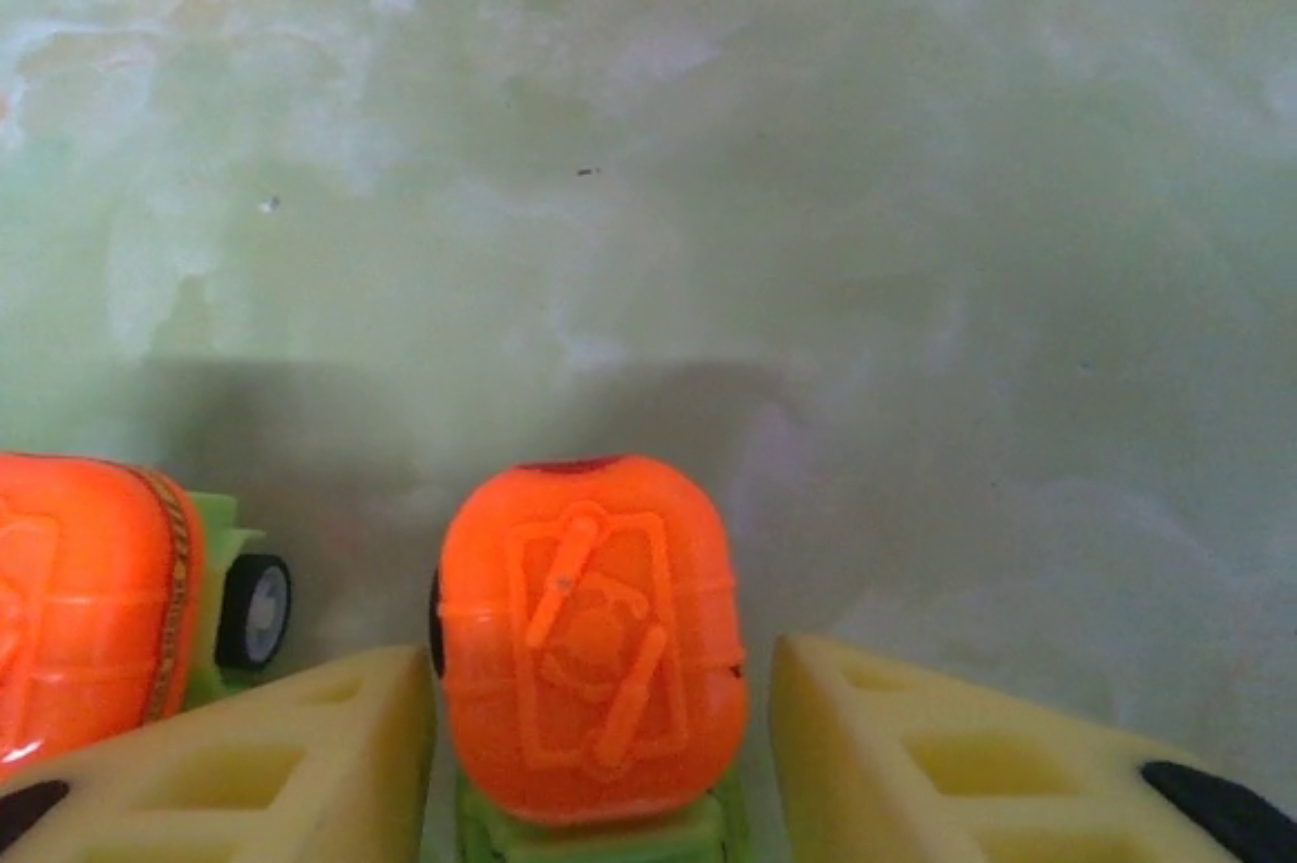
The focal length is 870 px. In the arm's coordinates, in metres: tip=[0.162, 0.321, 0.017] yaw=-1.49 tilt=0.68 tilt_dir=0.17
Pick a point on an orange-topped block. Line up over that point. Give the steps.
Orange-topped block: at (593, 685)
Where the gripper would land: (603, 682)
Error right in the image ≈ 0.000 m
Error up in the image ≈ 0.003 m
Image right, in the arm's axes = (cos(yaw), sin(yaw)) = (cos(-1.49), sin(-1.49)) = (0.081, -0.997)
Image up, in the arm's axes = (-sin(yaw), cos(yaw)) = (0.997, 0.081)
Move = error right · image right + error up · image up = 0.000 · (0.081, -0.997) + 0.003 · (0.997, 0.081) = (0.003, 0.000) m
Target = tip + move = (0.162, 0.321) + (0.003, 0.000) = (0.165, 0.321) m
Length of the move = √(0.003² + 0.000²) = 0.003 m
Lined up to begin with (within 0.02 m)? 0.003 < 0.02, so yes
